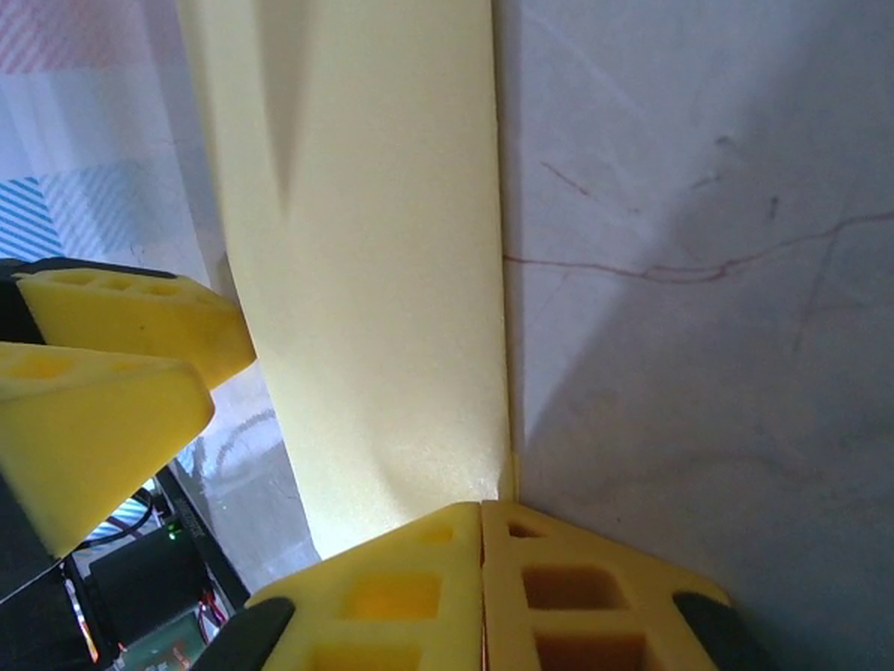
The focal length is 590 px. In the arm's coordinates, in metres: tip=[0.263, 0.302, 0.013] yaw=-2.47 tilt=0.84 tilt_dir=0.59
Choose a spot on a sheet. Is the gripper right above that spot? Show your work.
Sheet: at (375, 221)
Spot straight below the gripper: (494, 527)
Offset right in the picture ≈ -0.022 m
Offset up in the picture ≈ 0.047 m
Picture right, in the arm's axes = (cos(yaw), sin(yaw)) = (cos(-2.47), sin(-2.47)) = (-0.783, -0.622)
Picture up, in the arm's axes = (-sin(yaw), cos(yaw)) = (0.622, -0.783)
Move = offset right * picture right + offset up * picture up = -0.022 * (-0.783, -0.622) + 0.047 * (0.622, -0.783) = (0.046, -0.023) m
Goal = tip + move = (0.263, 0.302) + (0.046, -0.023) = (0.309, 0.279) m
Distance to move = sqrt(0.046^2 + (-0.023)^2) = 0.051 m
Lined up (within 0.02 m)? 0.051 >= 0.02, so no
